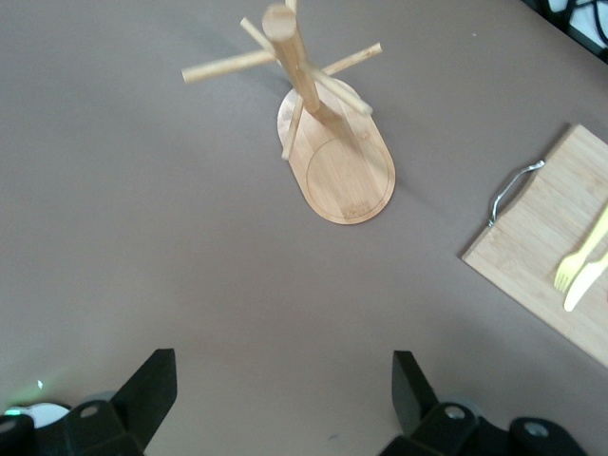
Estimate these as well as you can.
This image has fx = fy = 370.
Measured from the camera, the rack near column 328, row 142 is 0.535 m away.
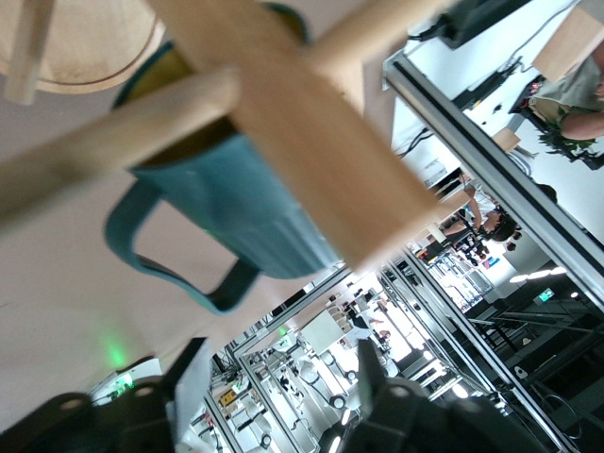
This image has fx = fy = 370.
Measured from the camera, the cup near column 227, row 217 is 0.120 m away.
